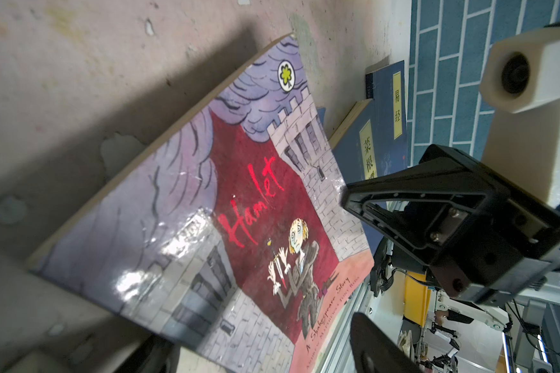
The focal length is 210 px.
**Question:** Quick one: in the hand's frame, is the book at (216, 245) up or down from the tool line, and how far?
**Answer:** Up: 3.2 centimeters.

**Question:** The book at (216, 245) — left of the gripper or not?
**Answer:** Yep.

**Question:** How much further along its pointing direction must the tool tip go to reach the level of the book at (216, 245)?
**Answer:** Approximately 0.9 centimeters.

